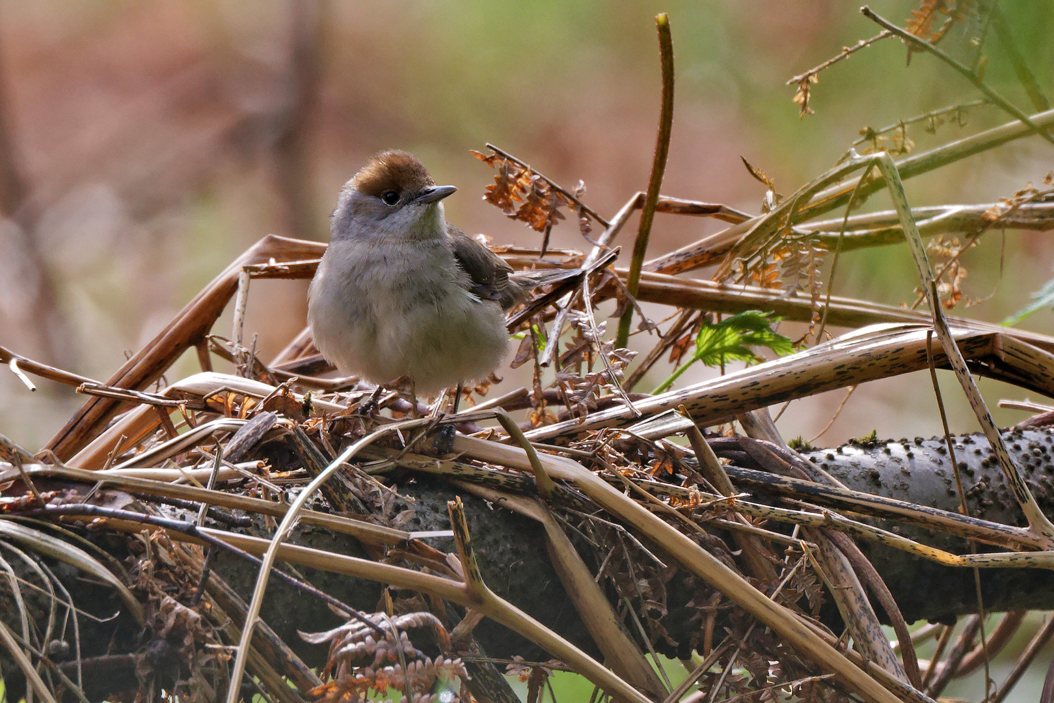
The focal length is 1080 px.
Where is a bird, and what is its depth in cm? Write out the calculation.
Position in the image: (411, 284)
Edges: (352, 177), (464, 381)
Span in the image = sqrt((464 - 352)^2 + (381 - 177)^2) = 233 px
Physical span ≈ 8.0 cm
Depth = focal length * physical span / span in the image = 1080 * 8.0 / 233 = 37.1 cm
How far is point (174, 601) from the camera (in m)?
0.234
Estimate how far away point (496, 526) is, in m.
0.266
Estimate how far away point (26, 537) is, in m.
0.233
